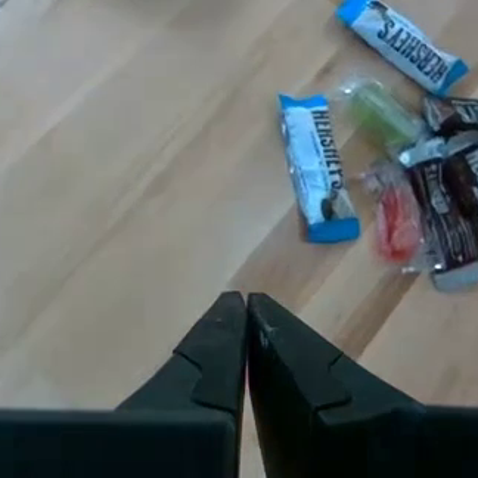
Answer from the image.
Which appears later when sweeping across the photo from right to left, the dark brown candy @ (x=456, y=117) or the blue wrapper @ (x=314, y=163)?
the blue wrapper

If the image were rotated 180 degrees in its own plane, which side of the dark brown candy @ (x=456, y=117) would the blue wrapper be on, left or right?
right

